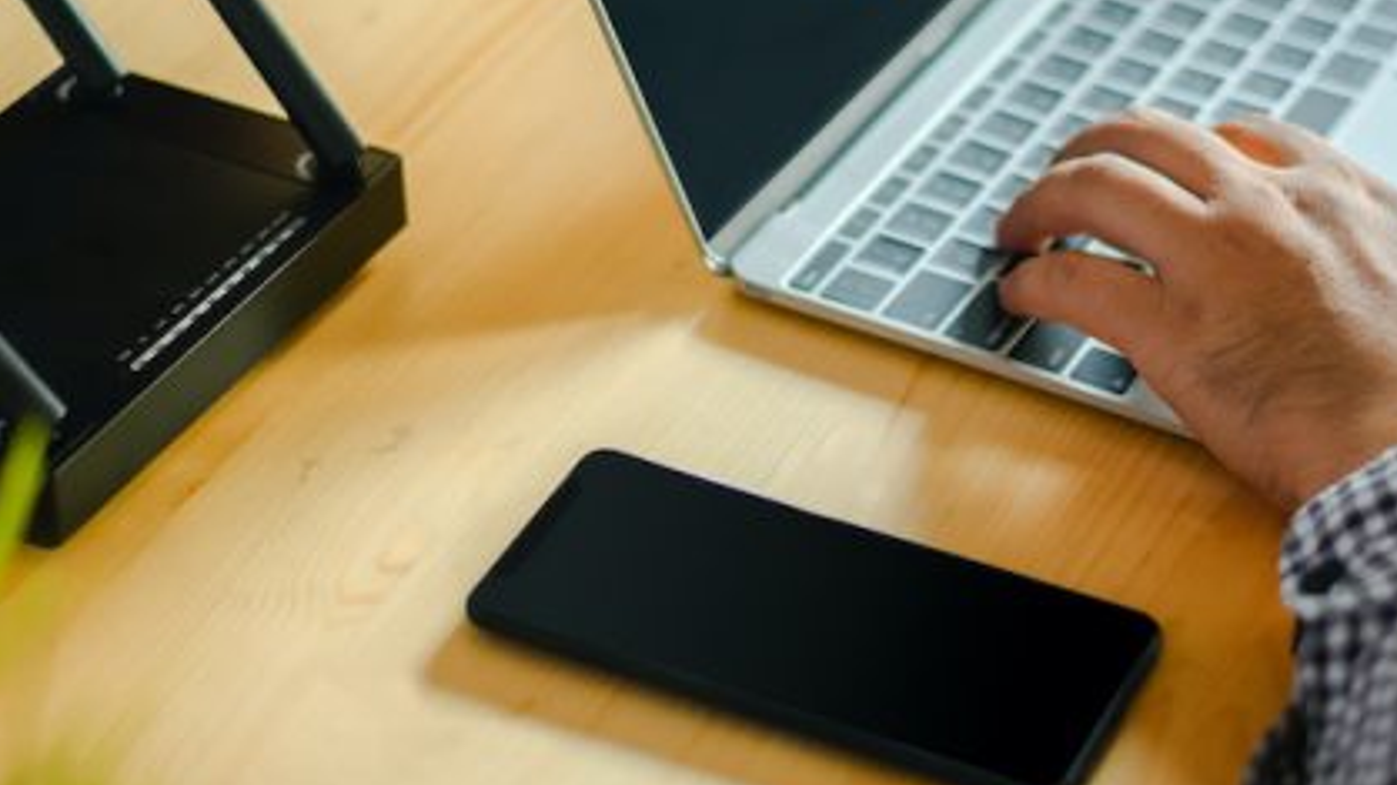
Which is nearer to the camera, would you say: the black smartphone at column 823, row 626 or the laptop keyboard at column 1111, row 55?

black smartphone

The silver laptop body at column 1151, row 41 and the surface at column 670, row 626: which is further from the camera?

silver laptop body at column 1151, row 41

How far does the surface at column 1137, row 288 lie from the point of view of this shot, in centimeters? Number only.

103.6

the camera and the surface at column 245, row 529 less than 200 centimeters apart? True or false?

True

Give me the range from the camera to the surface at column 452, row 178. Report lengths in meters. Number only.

1.113

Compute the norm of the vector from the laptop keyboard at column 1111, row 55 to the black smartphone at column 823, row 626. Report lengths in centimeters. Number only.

24.4

